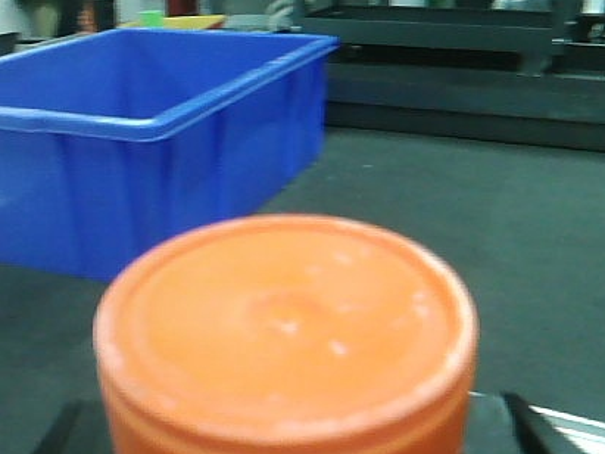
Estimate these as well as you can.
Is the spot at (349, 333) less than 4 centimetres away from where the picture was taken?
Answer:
no
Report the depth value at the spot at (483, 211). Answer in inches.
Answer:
Close to 34.5 inches.
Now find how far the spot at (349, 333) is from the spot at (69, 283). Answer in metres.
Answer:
Around 0.676 metres.
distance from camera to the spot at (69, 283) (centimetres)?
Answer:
I'd say 72.1 centimetres.
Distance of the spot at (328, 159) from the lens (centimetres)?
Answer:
Approximately 105.6 centimetres.
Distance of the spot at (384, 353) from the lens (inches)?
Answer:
It's 3.4 inches away.
